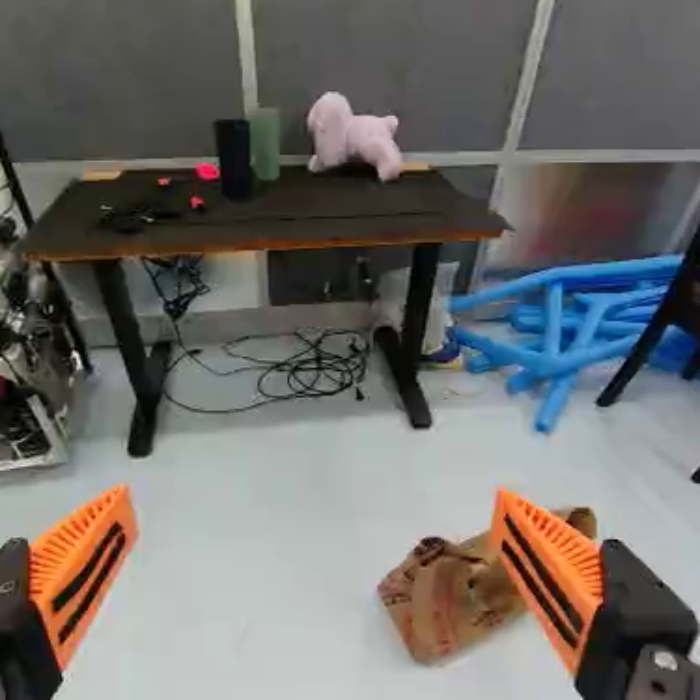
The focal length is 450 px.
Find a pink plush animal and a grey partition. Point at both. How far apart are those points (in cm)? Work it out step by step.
Pink plush animal: at (353, 137), depth ≈ 122.2 cm
Grey partition: at (391, 51), depth ≈ 119.5 cm
Offset across the image ≈ 24.1 cm
Depth offset = 122.2 - 119.5 = 2.7 cm
Total distance = sqrt(offset across the image^2 + depth offset^2) = sqrt(24.1^2 + 2.7^2) = 24.3 cm
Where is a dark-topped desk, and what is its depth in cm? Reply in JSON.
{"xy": [262, 223], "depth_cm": 101.3}
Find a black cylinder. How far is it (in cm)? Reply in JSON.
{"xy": [236, 161], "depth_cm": 108.5}
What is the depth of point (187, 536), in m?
1.14
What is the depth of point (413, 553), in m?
0.81
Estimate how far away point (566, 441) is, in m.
1.40
